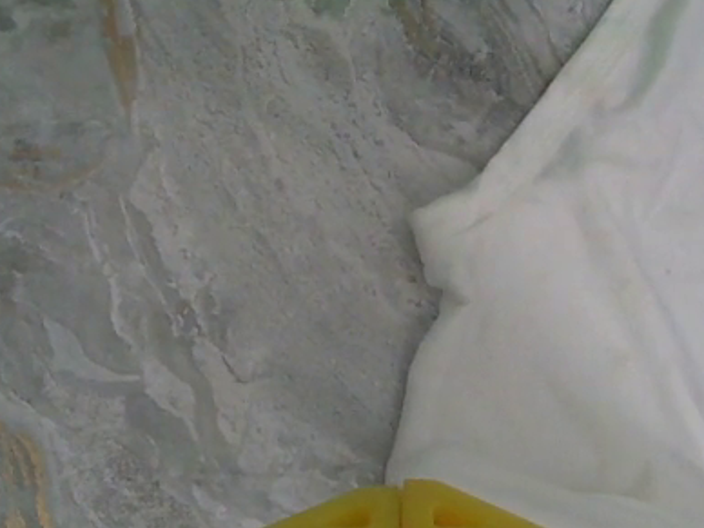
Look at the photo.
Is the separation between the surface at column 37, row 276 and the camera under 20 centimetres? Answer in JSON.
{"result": false}
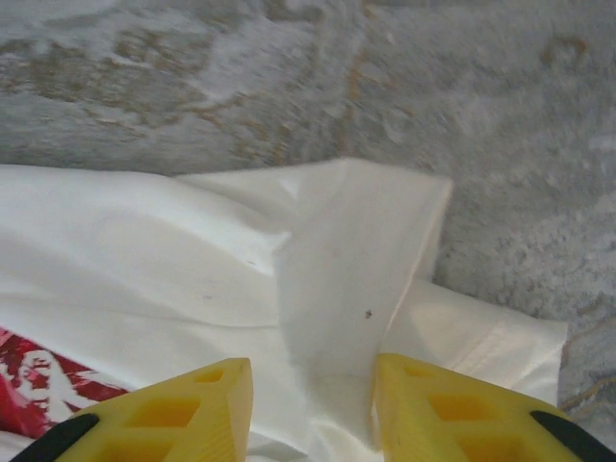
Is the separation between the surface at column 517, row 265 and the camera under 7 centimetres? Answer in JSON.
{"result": false}
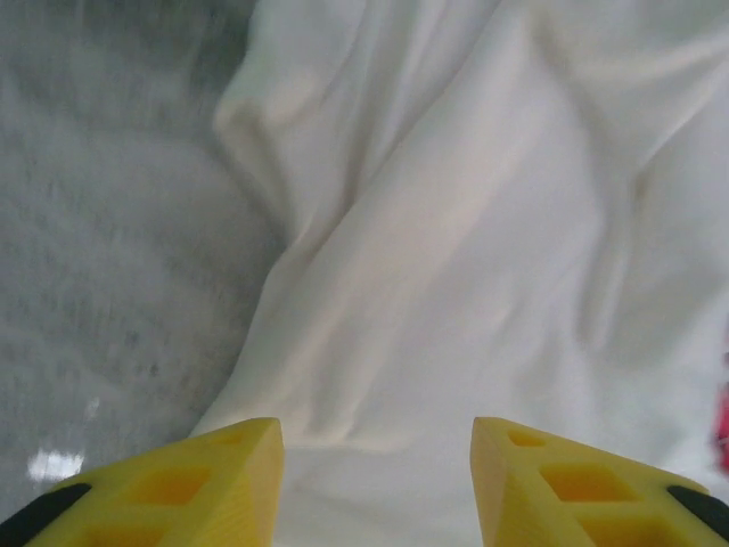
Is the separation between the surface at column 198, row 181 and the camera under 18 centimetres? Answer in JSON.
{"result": true}
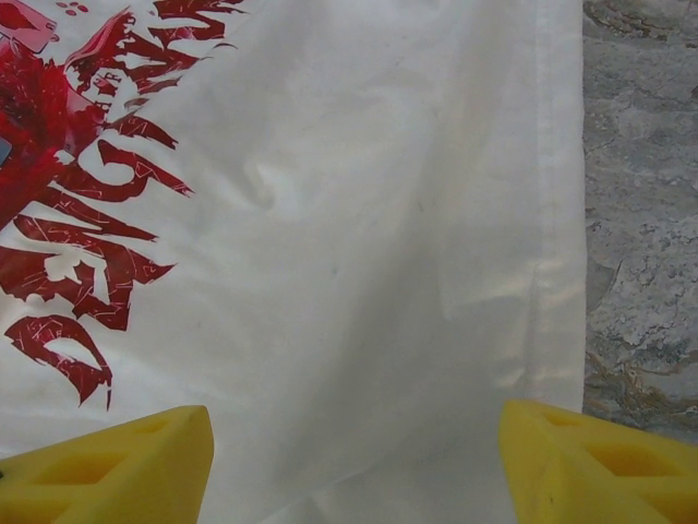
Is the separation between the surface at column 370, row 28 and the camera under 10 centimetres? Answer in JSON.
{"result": false}
